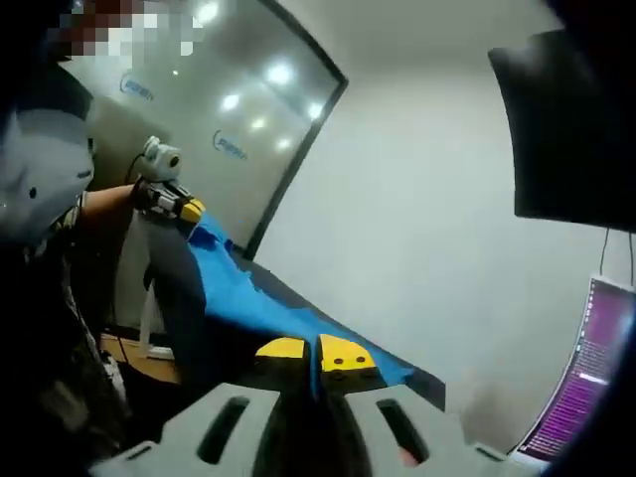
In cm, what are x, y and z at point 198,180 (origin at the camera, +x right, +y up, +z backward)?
(-62.9, 30.3, -94.7)

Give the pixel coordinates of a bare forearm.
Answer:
(107, 204)

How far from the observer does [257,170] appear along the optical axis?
46.66 inches

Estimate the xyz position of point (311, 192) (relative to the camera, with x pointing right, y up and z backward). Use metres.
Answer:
(-0.035, 0.264, -1.194)

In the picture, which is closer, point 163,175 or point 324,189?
point 163,175

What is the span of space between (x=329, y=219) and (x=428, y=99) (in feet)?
3.114

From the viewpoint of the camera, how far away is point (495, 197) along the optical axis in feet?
2.020

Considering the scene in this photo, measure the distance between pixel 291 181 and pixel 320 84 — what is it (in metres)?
0.786

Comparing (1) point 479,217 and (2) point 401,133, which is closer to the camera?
(1) point 479,217

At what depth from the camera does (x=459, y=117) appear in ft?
2.548

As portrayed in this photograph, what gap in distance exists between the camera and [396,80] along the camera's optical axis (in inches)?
42.94

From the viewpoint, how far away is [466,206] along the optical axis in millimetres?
690

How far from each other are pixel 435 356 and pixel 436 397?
0.764ft

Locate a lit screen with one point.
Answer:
[586,377]

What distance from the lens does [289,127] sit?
1225 millimetres

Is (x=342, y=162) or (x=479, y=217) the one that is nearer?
(x=479, y=217)

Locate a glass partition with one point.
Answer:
(234, 129)

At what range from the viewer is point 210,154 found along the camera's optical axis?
940 millimetres

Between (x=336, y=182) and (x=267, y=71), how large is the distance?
2.714ft

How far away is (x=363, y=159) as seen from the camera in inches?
41.54

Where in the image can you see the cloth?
[261, 303]
